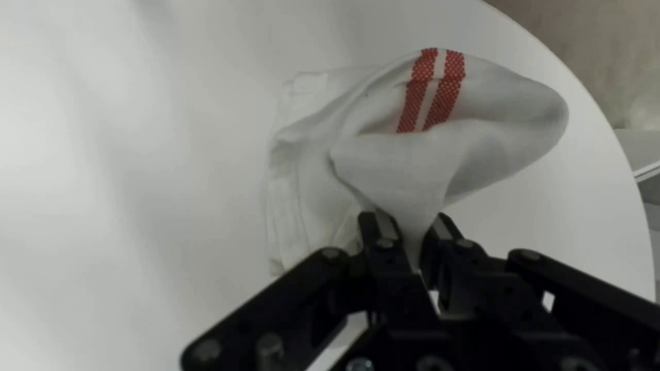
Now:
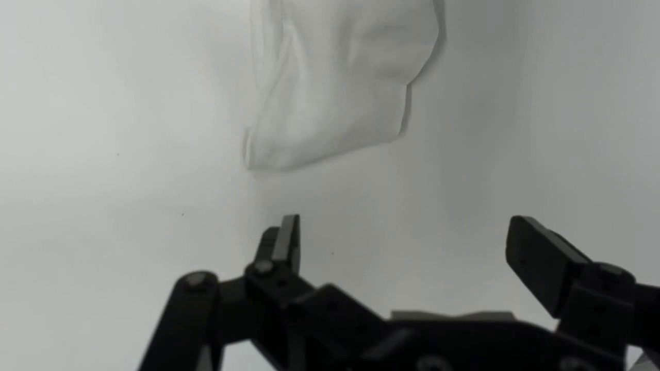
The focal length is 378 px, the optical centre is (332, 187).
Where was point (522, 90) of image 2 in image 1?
[479, 200]
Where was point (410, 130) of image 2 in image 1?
hidden
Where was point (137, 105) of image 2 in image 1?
out of view
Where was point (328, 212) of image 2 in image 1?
out of view
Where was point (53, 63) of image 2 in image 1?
out of view
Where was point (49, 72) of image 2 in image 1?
out of view
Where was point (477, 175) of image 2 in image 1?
hidden
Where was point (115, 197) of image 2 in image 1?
out of view
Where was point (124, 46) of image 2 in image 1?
out of view
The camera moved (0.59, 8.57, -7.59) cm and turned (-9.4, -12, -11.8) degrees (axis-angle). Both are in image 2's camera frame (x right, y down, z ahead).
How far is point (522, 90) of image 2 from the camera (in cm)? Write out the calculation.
Same point in image 1: (479, 200)
Lens distortion: small
Without the rotation = (479, 200) rotated by (9.4, 12, 11.8) degrees = (580, 178)
Parallax in y = 178 - 90 = 88 px
Pixels from centre = 178 - 187 = -9 px
Depth = (focal length * move down - pixels from centre * move ahead) / parallax = (378 * 8.57 - (-9) * (-7.59)) / 88 = (3239.46 - 68.31) / 88 = 3171.15 / 88 = 36.0 cm
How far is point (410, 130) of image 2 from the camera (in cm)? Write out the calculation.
Same point in image 1: hidden, so can't triangulate
Estimated depth ≈ 36.3 cm
